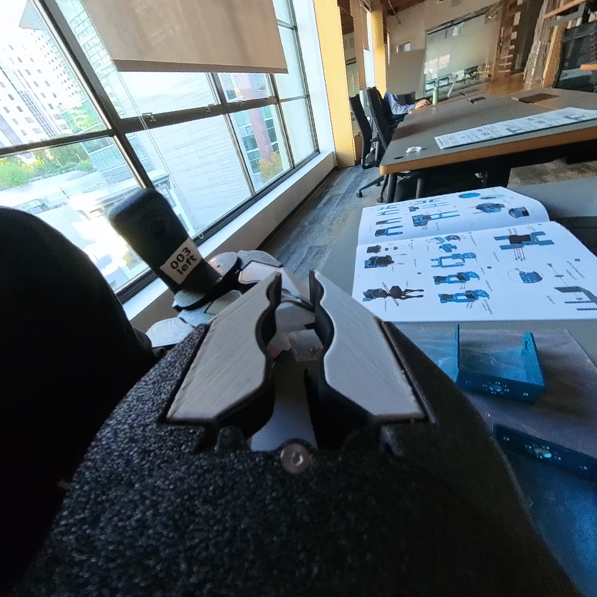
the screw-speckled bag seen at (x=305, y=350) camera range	21 cm
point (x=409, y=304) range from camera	32 cm
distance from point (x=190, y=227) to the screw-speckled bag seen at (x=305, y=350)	223 cm
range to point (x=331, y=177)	423 cm
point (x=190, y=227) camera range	213 cm
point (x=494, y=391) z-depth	21 cm
